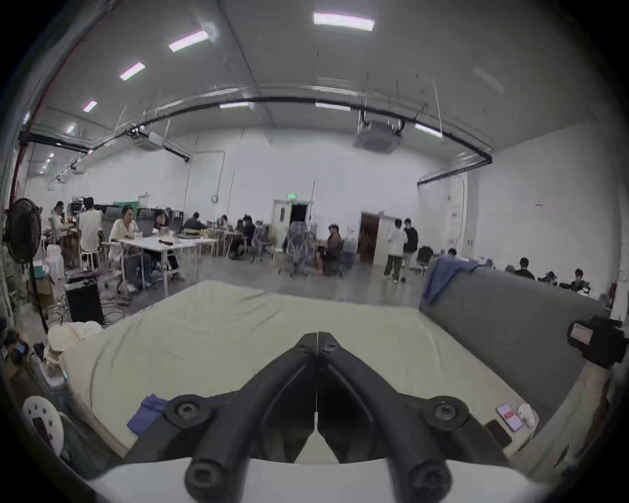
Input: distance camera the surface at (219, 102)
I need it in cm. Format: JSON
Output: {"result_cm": 295.0}
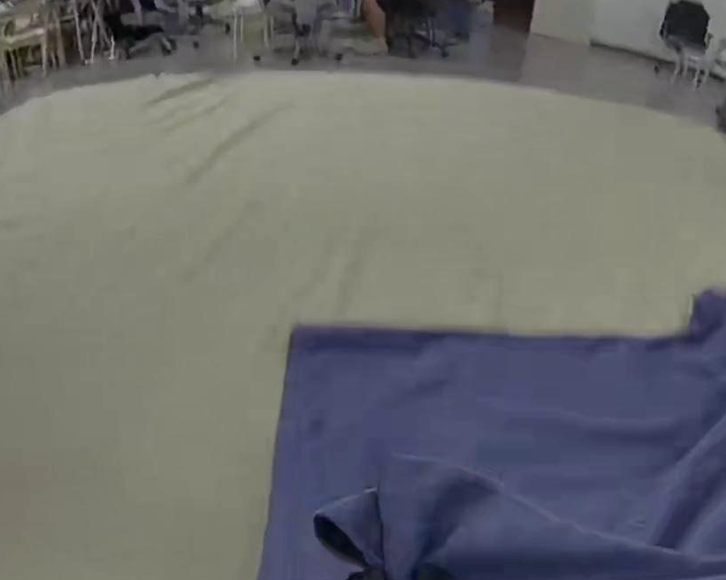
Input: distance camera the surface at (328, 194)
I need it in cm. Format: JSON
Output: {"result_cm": 62.3}
